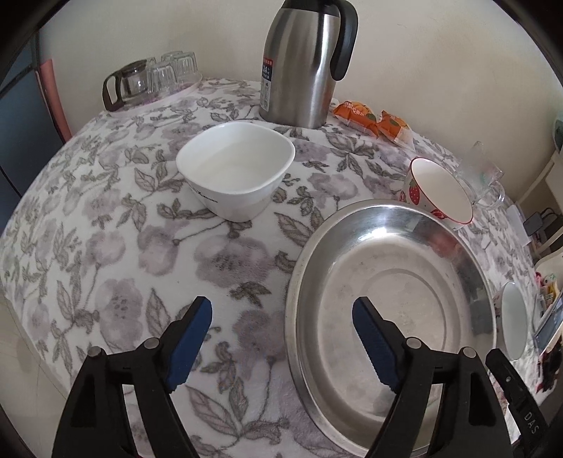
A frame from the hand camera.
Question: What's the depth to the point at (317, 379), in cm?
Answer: ~12.8 cm.

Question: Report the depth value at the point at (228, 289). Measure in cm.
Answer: ~19.2 cm.

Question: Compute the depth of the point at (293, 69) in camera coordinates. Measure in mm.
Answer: ~243 mm.

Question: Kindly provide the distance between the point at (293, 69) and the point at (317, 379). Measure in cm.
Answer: ~36.8 cm.

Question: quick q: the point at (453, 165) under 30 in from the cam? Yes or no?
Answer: Yes.

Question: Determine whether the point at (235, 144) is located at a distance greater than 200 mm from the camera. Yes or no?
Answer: Yes.

